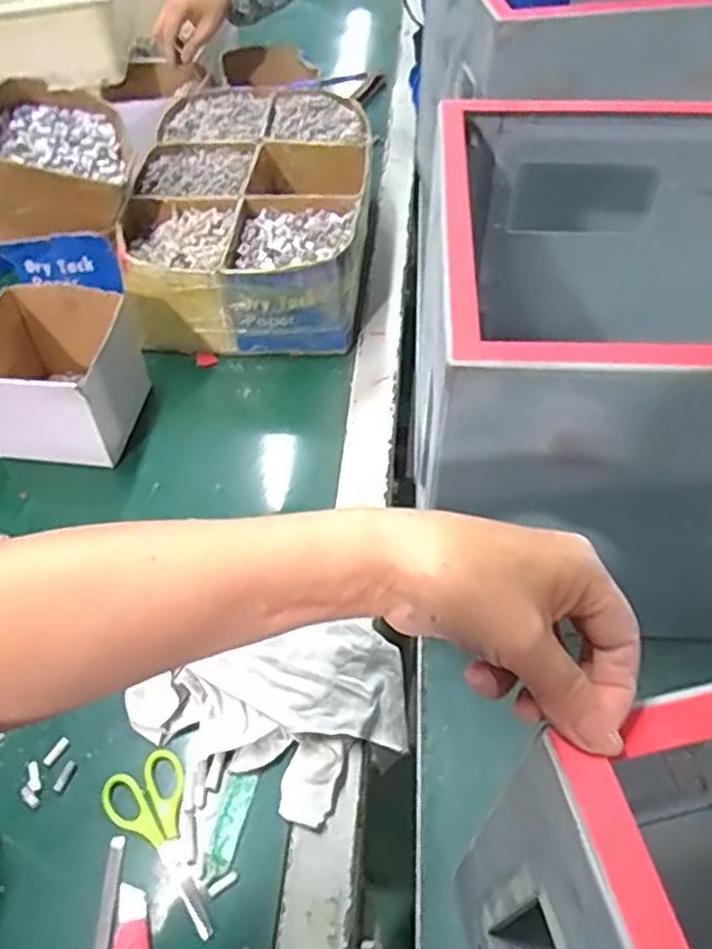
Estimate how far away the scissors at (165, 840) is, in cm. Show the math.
Opposite edges: (169, 749), (204, 941)
Real span across the view ≈ 14.0 cm
Apparent span = sqrt((204 - 169)^2 + (941 - 749)^2) = 195 px
Focal length ≈ 730 px
Depth = focal length * real span / apparent span = 730 * 14.0 / 195 = 52.4 cm
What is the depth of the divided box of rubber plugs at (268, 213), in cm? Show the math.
Opposite edges: (242, 87), (242, 354)
Real span across the view ≈ 33.6 cm
Apparent span = 354 - 87 = 267 px
Depth = focal length * real span / apparent span = 730 * 33.6 / 267 = 91.9 cm
